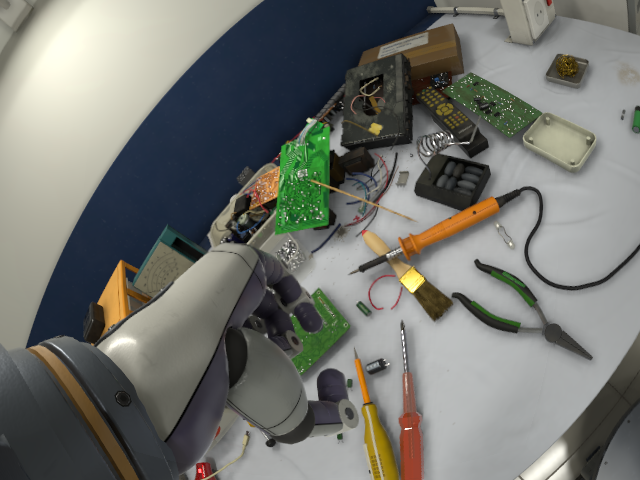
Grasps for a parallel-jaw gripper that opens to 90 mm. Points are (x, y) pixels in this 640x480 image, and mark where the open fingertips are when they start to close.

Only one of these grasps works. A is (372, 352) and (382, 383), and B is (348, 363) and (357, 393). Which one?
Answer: A

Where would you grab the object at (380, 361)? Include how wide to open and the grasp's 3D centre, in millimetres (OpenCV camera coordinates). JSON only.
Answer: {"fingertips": [[374, 353], [383, 380]], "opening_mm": 36, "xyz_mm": [69, 148, 327]}

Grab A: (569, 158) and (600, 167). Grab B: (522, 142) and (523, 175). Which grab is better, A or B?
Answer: A

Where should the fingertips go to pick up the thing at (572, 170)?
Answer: [[561, 156], [564, 180]]

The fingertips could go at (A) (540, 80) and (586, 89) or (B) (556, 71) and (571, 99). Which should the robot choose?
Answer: A

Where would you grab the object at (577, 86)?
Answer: [[540, 80], [586, 89]]

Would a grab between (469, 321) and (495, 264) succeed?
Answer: Yes

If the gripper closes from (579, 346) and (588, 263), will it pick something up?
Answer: No

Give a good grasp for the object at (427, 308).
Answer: [[473, 331], [494, 258]]

